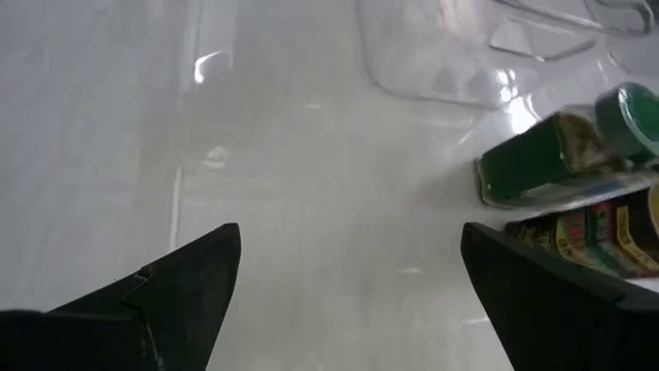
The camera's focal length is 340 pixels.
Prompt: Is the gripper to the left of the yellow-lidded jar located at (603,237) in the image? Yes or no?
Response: yes

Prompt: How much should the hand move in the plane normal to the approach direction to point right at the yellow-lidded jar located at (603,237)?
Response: 14.2 cm right and 3.5 cm down

